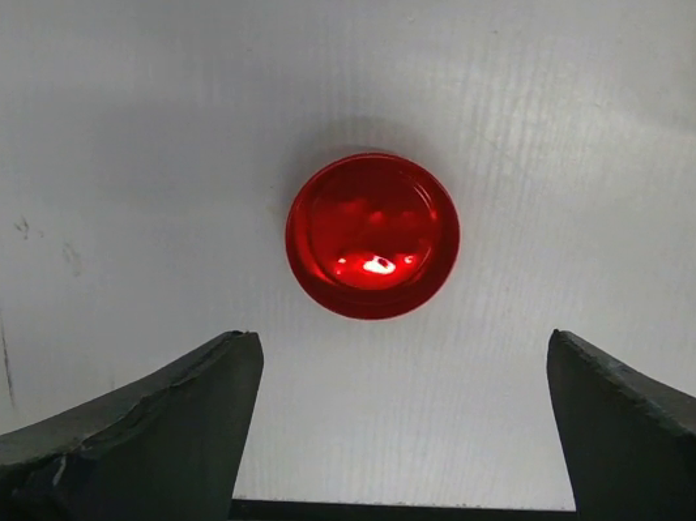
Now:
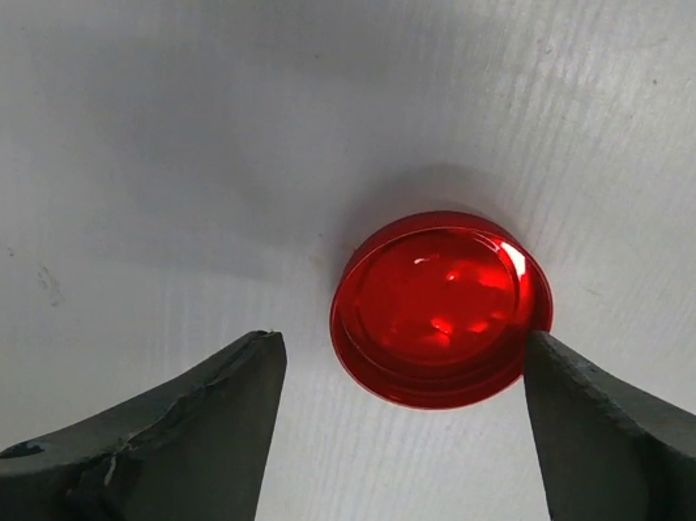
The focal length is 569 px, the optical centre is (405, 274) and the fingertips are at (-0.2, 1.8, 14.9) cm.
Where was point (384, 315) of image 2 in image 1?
[331, 247]
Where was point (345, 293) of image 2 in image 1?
[296, 231]
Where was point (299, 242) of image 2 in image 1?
[256, 196]
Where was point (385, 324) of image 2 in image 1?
[334, 255]
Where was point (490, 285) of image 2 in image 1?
[409, 211]
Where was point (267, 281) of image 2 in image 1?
[237, 232]
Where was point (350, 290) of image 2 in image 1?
[299, 228]
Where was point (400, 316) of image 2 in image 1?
[344, 247]
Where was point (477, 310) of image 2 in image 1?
[404, 233]
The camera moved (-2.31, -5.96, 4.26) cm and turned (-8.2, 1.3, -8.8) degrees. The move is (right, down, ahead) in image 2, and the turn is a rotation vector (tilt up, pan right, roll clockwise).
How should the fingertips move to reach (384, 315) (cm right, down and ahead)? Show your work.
Same point in image 1: (331, 247)
Lens distortion: small
With the camera's turn undone = (331, 247) rotated by (8.2, -1.3, 8.8) degrees = (328, 152)
Disparity in y = 152 - 315 = -163 px
Pixels from centre = 152 - 274 = -122 px
Depth = (focal length * move down - pixels from centre * move ahead) / disparity = (569 * (-5.96) - (-122) * 4.26) / (-163) = (-3391.24 - (-519.72)) / (-163) = -2871.52 / (-163) = 17.6 cm
Right of the camera = (x - centre x) * depth / focal length = (384 - 405) * 17.6 / 569 = -0.6 cm
Down from the camera = (y - centre y) * depth / focal length = (315 - 274) * 17.6 / 569 = 1.3 cm
Offset = (right, down, depth) - fingertips = (-0.6, 1.3, 17.6) - (-0.2, 1.8, 14.9) = (-0.4, -0.5, 2.7) cm
Between the fingers? no
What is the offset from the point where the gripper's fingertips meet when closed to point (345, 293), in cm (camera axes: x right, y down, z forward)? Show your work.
Same point in image 1: (296, 231)
Lens distortion: small
With the camera's turn undone = (296, 231) rotated by (8.2, -1.3, 8.8) degrees = (294, 130)
Disparity in y = 130 - 293 = -163 px
Pixels from centre = 130 - 274 = -144 px
Depth = (focal length * move down - pixels from centre * move ahead) / disparity = (569 * (-5.96) - (-144) * 4.26) / (-163) = (-3391.24 - (-613.44)) / (-163) = -2777.8 / (-163) = 17.0 cm
Right of the camera = (x - centre x) * depth / focal length = (345 - 405) * 17.0 / 569 = -1.8 cm
Down from the camera = (y - centre y) * depth / focal length = (293 - 274) * 17.0 / 569 = 0.6 cm
Offset = (right, down, depth) - fingertips = (-1.8, 0.6, 17.0) - (-0.2, 1.8, 14.9) = (-1.6, -1.2, 2.1) cm
Between the fingers? no
